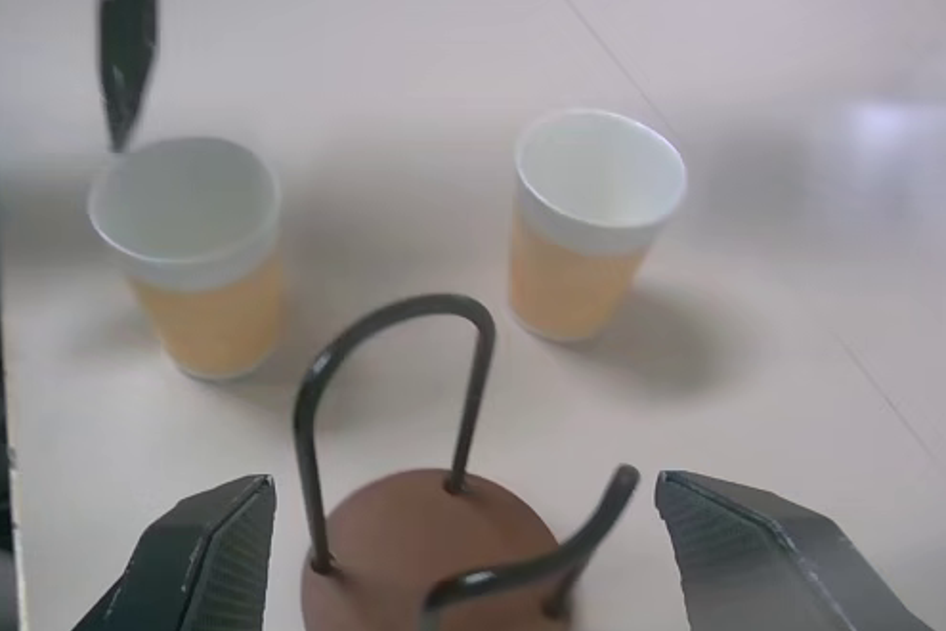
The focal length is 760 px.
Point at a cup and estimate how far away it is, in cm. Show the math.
Location: (599, 178)
Endpoints: (591, 335), (604, 112)
Size in the image = sqrt((604 - 591)**2 + (335 - 112)**2) = 223 px
Physical size ~ 9.8 cm
Depth = focal length * physical size / size in the image = 760 * 9.8 / 223 = 33.4 cm
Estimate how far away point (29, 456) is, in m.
0.33
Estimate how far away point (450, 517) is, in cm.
30.8
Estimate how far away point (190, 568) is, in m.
0.07
